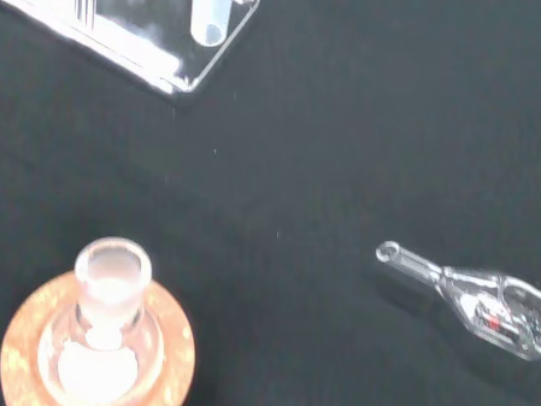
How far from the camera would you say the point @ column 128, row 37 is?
Approximately 439 mm.
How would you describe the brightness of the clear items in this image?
Very bright, with washed-out highlights.
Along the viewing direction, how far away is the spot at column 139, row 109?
Approximately 418 mm.
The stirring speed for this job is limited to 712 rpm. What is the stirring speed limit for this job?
The stirring speed limit is 712 rpm.
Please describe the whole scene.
A clear glass vessel with an open neck sits on a round, orange-brown base at the lower left. Another clear glass piece with a narrow neck lies at the right, and part of a clear container with a pale item in it shows at the top left. Everything is on a dark surface.
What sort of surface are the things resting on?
They are resting on a plain, dark, nearly black surface.
